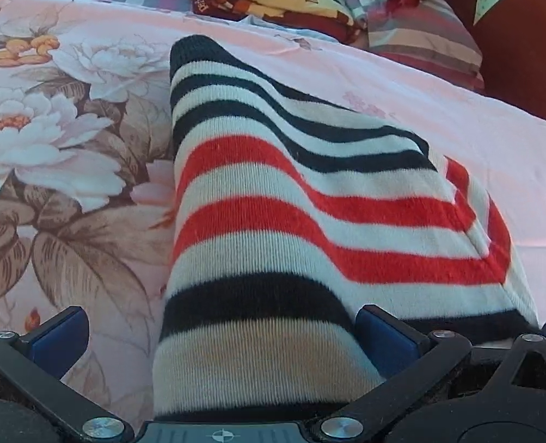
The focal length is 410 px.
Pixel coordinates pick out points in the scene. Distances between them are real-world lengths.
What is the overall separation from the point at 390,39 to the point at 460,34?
0.906 feet

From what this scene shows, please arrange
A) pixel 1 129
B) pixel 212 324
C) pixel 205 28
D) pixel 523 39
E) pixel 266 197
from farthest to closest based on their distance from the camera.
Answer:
pixel 523 39 > pixel 205 28 > pixel 1 129 > pixel 266 197 > pixel 212 324

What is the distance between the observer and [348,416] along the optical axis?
0.219 ft

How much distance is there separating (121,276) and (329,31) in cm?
116.7

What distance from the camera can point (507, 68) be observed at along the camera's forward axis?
1290mm

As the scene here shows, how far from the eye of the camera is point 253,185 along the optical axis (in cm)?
15.1

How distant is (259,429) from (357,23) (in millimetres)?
1329

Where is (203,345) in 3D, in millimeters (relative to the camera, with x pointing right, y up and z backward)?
(-19, -36, -113)

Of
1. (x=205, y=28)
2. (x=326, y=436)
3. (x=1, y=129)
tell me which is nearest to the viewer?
(x=326, y=436)

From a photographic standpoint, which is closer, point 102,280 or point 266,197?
point 266,197

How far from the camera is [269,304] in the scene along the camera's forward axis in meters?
0.119

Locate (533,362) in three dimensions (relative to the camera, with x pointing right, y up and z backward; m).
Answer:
(0.066, -0.035, -0.083)

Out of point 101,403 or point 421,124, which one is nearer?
point 101,403

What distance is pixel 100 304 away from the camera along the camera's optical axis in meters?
0.162

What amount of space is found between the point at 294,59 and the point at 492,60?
139.5 cm

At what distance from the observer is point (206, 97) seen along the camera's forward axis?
0.195 meters

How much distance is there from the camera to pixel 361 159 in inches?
9.04

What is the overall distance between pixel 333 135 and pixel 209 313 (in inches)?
6.17

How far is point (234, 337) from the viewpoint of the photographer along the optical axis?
0.371 ft

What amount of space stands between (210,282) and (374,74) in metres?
0.362

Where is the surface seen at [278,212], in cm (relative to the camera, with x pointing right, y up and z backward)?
(0.2, 0.3, -14.3)

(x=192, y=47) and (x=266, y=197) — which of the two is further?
(x=192, y=47)

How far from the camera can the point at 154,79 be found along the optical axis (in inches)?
11.03
